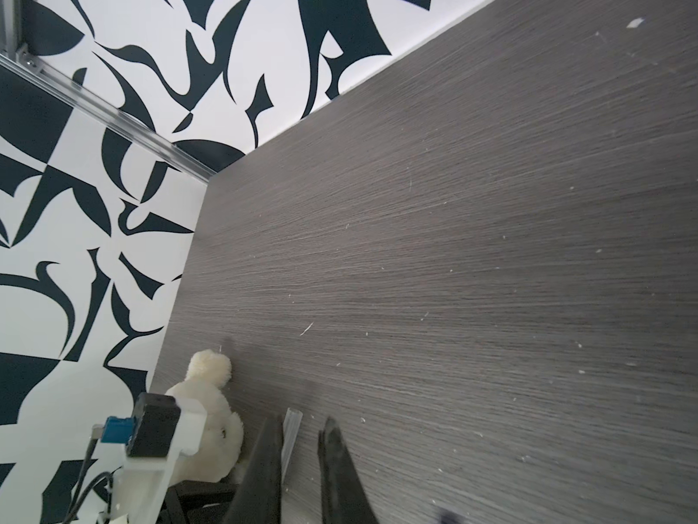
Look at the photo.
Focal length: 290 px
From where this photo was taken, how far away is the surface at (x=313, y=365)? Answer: 12.5 inches
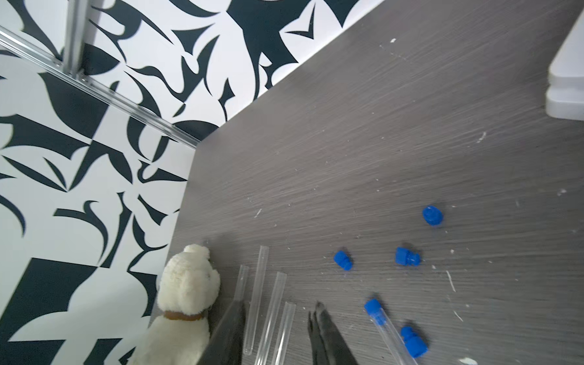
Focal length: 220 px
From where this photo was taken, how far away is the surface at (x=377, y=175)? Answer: 11.7 inches
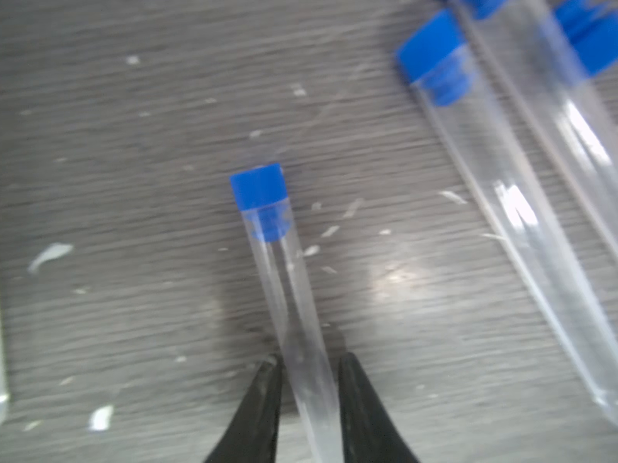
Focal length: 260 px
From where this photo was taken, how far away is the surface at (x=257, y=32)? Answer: 3.0 inches
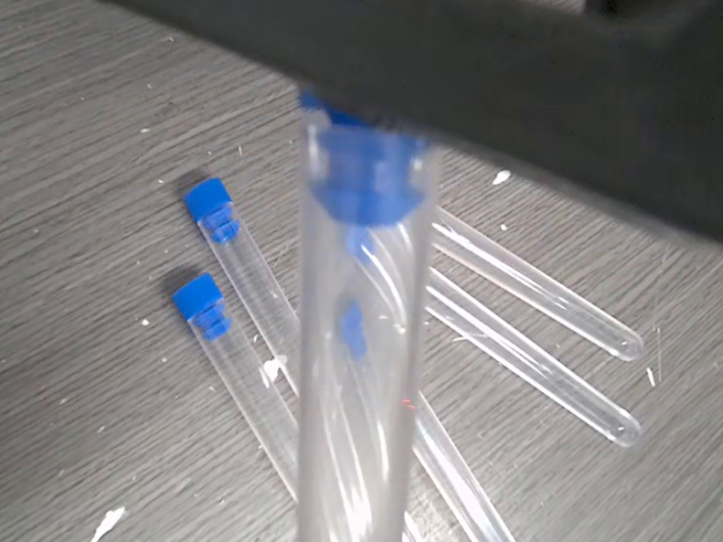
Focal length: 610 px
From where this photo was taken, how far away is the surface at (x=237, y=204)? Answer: 9.3 inches
